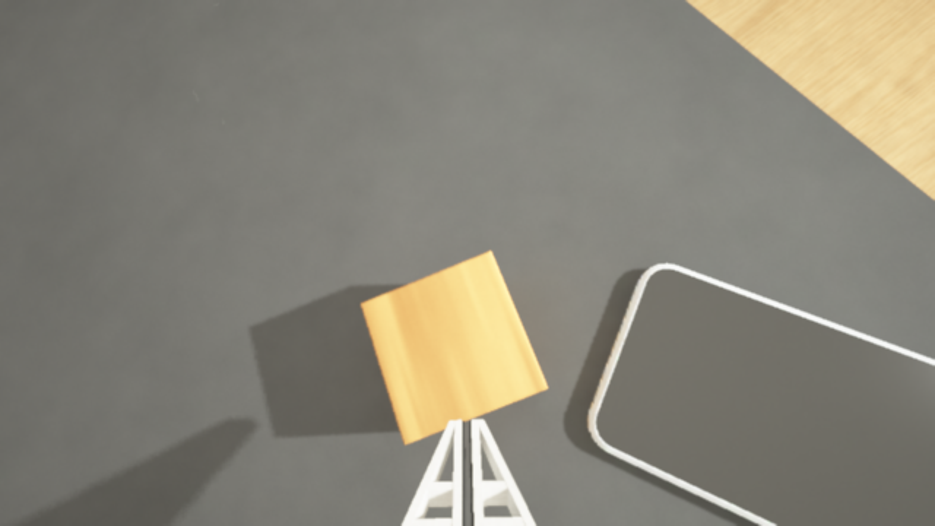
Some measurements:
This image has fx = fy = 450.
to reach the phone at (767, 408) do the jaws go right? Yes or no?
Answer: yes
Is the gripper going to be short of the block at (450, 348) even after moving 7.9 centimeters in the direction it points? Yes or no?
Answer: no
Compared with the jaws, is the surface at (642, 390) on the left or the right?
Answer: right
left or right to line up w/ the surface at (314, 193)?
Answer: left
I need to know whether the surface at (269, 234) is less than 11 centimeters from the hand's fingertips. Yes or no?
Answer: no
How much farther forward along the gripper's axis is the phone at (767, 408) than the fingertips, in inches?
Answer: around 1.4 inches
